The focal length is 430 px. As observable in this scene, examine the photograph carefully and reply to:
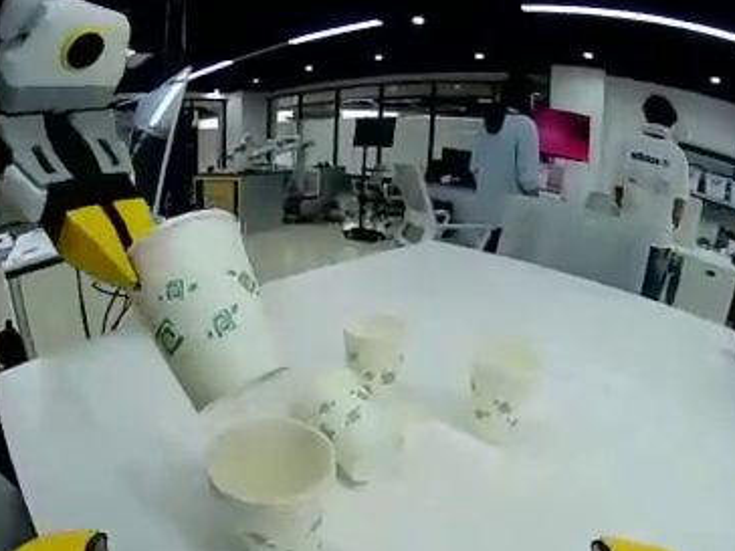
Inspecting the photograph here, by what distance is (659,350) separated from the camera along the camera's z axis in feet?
2.086

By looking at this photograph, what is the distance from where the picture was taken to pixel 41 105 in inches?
6.85

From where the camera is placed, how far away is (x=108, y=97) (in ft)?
0.700

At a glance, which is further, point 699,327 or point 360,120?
point 360,120

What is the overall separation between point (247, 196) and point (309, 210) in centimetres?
93.8

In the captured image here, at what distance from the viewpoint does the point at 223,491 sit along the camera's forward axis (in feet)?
0.593

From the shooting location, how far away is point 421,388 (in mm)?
482

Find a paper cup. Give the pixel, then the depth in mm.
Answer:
(206, 336), 179 mm

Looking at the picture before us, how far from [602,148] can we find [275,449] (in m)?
5.306

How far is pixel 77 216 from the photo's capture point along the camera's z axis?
165mm

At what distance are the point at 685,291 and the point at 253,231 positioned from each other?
4.599m

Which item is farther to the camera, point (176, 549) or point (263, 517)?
point (176, 549)

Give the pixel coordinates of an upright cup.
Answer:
(271,491)

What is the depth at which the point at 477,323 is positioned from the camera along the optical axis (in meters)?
0.691

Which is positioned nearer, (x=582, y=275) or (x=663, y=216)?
(x=582, y=275)

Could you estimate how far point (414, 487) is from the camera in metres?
0.322

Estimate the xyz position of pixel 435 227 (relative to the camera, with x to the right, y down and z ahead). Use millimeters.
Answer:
(351, -256, 2187)

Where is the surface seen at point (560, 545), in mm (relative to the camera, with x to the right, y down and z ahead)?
(154, 202, 254)
